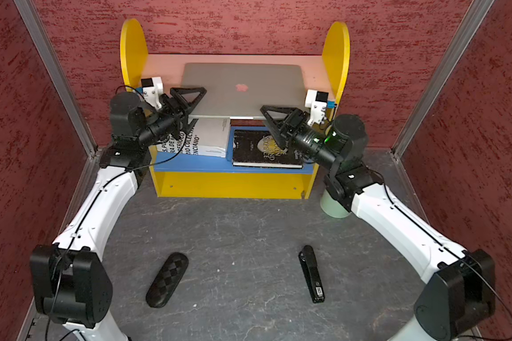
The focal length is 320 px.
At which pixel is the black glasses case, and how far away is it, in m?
(169, 276), 0.875 m
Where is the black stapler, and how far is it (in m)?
(307, 255), 0.901 m
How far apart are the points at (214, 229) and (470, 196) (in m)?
0.743
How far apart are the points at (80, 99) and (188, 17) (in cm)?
48.6
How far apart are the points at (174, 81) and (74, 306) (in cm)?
56.0
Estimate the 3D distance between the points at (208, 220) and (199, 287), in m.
0.219
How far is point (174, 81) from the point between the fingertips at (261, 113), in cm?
25.4
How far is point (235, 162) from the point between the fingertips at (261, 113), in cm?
28.3
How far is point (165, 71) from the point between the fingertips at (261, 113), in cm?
30.5
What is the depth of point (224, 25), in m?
0.897
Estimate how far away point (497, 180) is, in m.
0.815
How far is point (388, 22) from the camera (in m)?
0.898
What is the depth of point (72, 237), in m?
0.479
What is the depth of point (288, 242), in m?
0.985
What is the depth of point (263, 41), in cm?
93.2
